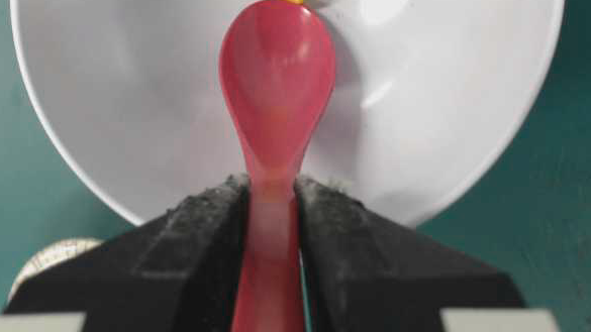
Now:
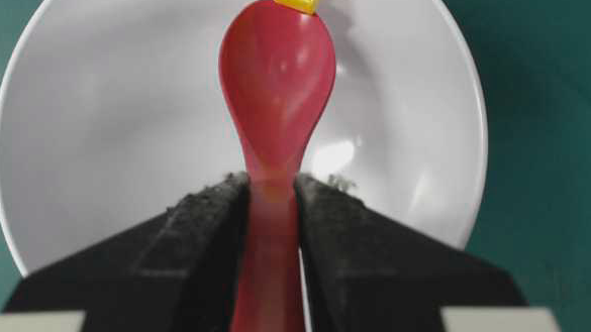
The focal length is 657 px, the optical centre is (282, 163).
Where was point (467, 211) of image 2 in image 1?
[541, 64]
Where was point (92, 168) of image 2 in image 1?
[124, 40]
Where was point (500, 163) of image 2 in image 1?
[572, 28]
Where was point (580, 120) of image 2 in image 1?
out of view
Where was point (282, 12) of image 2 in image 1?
moved
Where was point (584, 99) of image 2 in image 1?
out of view
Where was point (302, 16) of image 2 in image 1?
moved
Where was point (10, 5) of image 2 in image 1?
out of view
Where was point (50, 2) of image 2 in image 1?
out of view
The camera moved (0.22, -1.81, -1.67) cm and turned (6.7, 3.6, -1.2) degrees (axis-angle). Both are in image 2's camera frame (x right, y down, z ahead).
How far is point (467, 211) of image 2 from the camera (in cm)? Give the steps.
Match in image 1: (541, 64)
Lens distortion: small
With the camera's turn undone = (541, 64) rotated by (-6.7, -3.6, 1.2) degrees = (493, 148)
Parallax in y = 148 − 211 = -63 px
Pixels from centre = 148 − 163 = -15 px
Depth = (focal length × move down − pixels from centre × move ahead) ÷ parallax = (657 × (-1.81) − (-15) × (-1.67)) ÷ (-63) = (-1189.17 − 25.05) ÷ (-63) = -1214.22 ÷ (-63) = 19.3 cm
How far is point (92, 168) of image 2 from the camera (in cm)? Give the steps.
Match in image 1: (124, 40)
Lens distortion: small
With the camera's turn undone = (124, 40) rotated by (-6.7, -3.6, 1.2) degrees = (84, 113)
Parallax in y = 113 − 168 = -55 px
Pixels from centre = 113 − 163 = -50 px
Depth = (focal length × move down − pixels from centre × move ahead) ÷ parallax = (657 × (-1.81) − (-50) × (-1.67)) ÷ (-55) = (-1189.17 − 83.5) ÷ (-55) = -1272.67 ÷ (-55) = 23.1 cm
